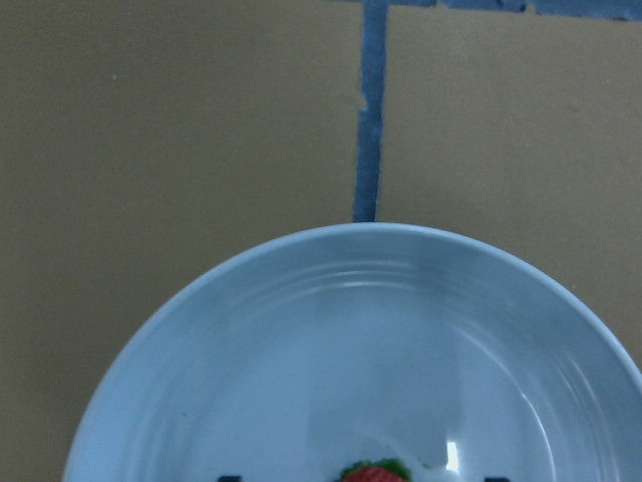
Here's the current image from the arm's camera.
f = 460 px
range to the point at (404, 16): 17.8 cm
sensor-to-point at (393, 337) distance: 17.0 cm
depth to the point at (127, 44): 17.4 cm
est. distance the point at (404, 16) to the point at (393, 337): 12.2 cm
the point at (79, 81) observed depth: 17.3 cm
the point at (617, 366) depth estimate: 15.0 cm
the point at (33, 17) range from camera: 17.3 cm
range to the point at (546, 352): 16.3 cm
